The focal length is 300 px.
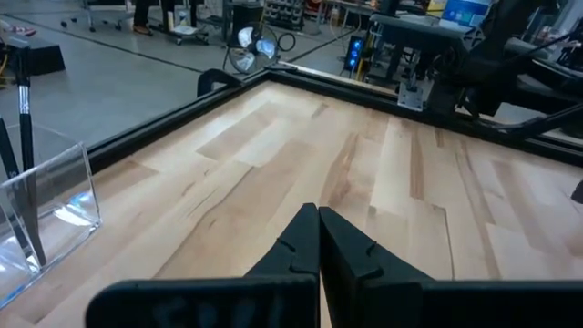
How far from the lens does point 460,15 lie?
79.5 cm

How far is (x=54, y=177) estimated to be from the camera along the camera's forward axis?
197 mm

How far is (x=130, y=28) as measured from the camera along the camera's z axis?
401.7cm

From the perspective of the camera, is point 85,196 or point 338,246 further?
point 85,196

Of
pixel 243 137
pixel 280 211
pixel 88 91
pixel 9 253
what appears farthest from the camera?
pixel 88 91

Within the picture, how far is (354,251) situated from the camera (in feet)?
0.230

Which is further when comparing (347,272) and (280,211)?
(280,211)

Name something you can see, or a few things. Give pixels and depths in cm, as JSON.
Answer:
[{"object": "holder", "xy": [46, 210], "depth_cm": 20.5}]

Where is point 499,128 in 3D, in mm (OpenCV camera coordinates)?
(383, -70, 545)

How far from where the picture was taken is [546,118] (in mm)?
520

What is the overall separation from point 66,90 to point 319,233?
2.847 m

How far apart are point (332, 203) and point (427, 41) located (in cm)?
67.3

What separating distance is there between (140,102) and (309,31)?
3.857 meters

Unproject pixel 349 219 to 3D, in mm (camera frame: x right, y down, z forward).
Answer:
(57, 54, 306)

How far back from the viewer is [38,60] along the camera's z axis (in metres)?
2.363

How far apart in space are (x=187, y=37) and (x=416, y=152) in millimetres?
4143

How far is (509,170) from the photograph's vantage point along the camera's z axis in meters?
0.465

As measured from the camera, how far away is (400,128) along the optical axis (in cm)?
53.5
